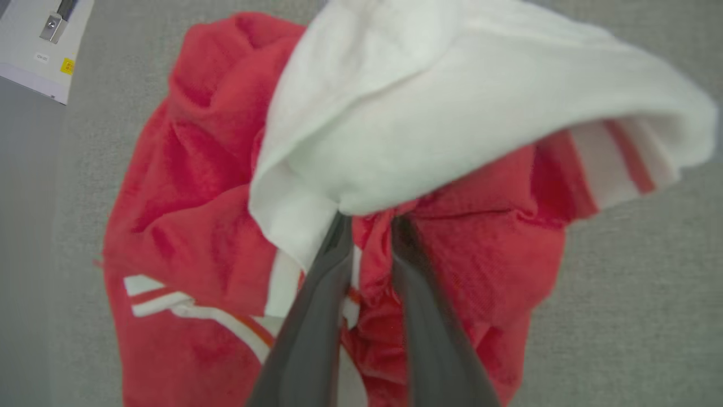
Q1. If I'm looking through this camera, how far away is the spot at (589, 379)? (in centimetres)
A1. Approx. 8.6 centimetres

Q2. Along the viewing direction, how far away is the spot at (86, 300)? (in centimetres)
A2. Approx. 10.9 centimetres

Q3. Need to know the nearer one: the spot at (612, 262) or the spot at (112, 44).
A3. The spot at (612, 262)

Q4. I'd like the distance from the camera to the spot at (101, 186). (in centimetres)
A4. Approx. 11.2 centimetres

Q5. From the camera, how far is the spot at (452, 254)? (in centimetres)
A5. Approx. 8.9 centimetres

